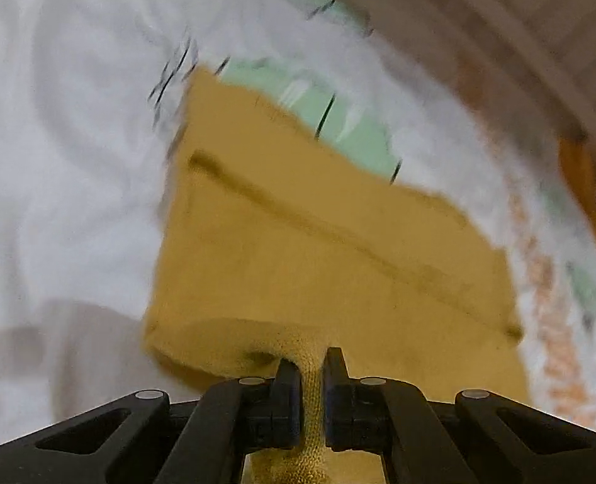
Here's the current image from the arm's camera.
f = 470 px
In the real scene, the surface at 159,443 and the surface at 250,48 are separated by fifty-one centimetres, point to point.
Of the surface at 131,474 and the surface at 157,207, the shallower in depth is the surface at 131,474.
In this image, the depth of the surface at 250,48 is roughly fifty-one centimetres.
As the crow flies, the surface at 157,412 to the surface at 498,185 is seventy-four centimetres.
Comparing how far the surface at 159,443 and the surface at 548,225 are from the camera, the farther is the surface at 548,225.
